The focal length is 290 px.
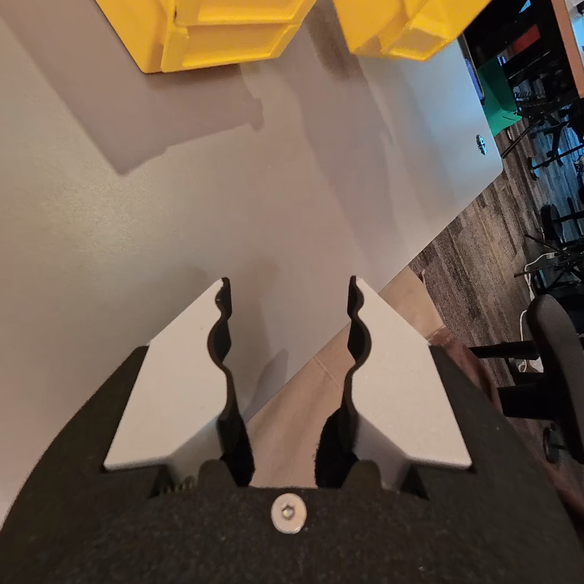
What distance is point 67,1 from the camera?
16.6cm

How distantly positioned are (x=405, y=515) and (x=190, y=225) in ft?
0.569

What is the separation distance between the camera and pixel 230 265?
0.189 meters

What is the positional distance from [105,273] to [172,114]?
0.109 metres

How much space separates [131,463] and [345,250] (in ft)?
0.735

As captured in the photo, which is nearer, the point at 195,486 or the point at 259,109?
the point at 195,486

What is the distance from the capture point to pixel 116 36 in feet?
0.584

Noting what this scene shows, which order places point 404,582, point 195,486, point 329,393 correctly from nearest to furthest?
point 404,582
point 195,486
point 329,393

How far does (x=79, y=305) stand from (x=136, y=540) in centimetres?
12.6

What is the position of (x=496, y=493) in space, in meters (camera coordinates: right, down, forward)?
(0.040, 0.039, 0.053)

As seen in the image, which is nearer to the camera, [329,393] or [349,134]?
[329,393]

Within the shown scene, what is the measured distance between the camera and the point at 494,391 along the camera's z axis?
37.1cm

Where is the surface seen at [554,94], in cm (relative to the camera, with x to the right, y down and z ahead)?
(116.0, -86.4, 134.8)

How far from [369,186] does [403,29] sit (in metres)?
0.112

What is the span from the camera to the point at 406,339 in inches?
3.71

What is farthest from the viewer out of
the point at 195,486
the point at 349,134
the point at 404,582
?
the point at 349,134

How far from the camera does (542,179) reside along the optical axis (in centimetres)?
331.7

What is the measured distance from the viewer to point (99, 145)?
16.0 cm

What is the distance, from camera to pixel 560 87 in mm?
1330

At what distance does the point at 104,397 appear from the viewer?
0.073 metres

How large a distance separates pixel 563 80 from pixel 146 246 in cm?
188.3

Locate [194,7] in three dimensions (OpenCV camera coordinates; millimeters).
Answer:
(-43, -125, 138)
